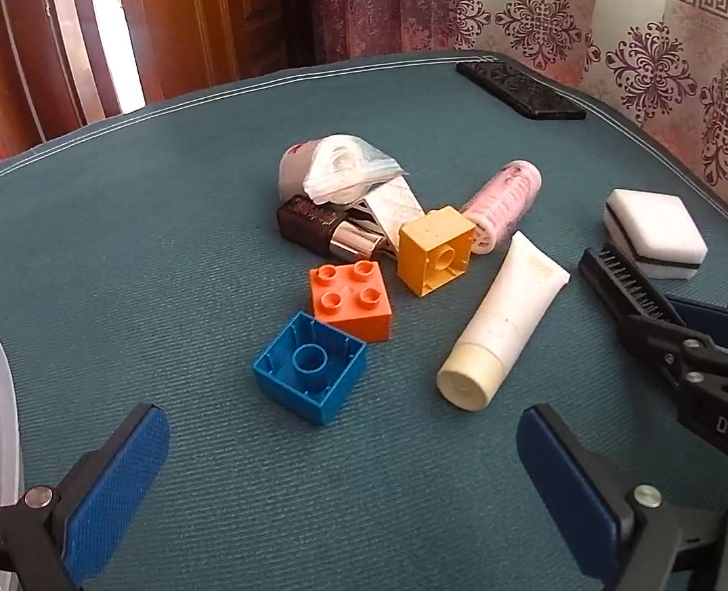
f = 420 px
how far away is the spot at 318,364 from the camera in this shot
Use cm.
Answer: 15.6 centimetres from the camera.
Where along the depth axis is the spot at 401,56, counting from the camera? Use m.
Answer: I'd say 0.479 metres.
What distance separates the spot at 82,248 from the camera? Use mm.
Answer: It's about 229 millimetres away.
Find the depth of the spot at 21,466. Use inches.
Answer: 4.0 inches from the camera.
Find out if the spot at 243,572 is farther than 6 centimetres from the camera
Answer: Yes.
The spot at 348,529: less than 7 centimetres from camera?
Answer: No.
